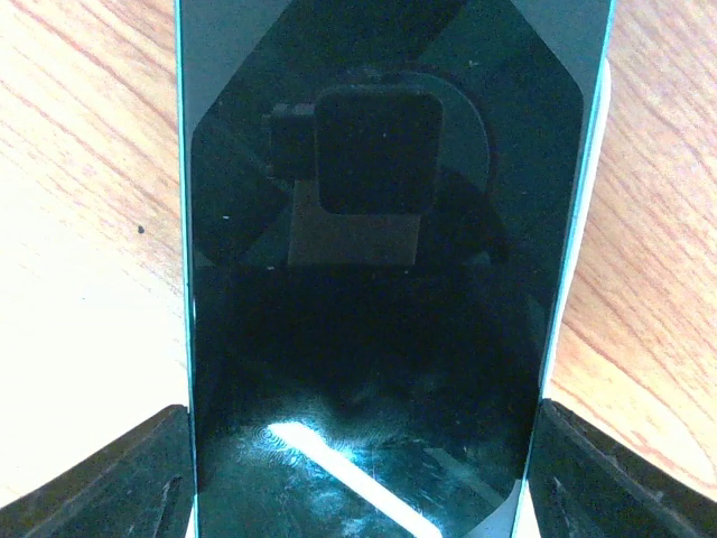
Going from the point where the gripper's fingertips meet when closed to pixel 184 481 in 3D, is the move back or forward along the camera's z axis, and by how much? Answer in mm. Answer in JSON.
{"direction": "back", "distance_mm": 23}

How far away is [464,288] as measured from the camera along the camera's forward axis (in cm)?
8.2

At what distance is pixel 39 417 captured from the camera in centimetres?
10.9

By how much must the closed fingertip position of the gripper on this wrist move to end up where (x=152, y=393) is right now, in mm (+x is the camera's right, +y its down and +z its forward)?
(-52, -4, 13)

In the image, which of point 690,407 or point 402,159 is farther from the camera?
point 690,407

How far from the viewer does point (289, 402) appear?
86mm

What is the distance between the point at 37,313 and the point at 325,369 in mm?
73

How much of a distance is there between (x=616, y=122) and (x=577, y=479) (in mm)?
78

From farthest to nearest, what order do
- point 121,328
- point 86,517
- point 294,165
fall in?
point 121,328, point 294,165, point 86,517

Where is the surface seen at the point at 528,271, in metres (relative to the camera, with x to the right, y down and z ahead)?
(0.032, 0.000, 0.081)

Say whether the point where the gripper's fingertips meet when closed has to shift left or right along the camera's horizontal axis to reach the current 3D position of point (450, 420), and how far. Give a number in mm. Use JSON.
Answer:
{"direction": "right", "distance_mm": 18}

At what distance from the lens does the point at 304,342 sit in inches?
3.29

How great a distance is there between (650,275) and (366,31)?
0.288 ft

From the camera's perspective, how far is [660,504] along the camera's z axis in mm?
53

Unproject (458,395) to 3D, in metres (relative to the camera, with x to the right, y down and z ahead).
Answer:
(0.021, 0.025, 0.087)

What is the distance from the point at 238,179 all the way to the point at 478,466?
0.241ft

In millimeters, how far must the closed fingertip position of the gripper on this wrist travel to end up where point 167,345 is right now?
51

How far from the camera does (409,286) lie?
0.266 ft

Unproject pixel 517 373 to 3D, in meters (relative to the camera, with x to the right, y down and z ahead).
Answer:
(0.032, 0.020, 0.086)

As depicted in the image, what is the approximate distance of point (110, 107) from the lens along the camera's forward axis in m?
0.094

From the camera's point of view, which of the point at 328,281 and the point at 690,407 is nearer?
the point at 328,281

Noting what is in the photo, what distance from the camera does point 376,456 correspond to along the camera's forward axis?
8.9cm

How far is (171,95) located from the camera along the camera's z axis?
94 millimetres

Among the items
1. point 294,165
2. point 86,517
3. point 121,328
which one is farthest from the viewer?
point 121,328

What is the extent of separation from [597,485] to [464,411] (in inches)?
1.22

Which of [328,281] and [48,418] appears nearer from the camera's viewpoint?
[328,281]

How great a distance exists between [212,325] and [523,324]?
59 millimetres
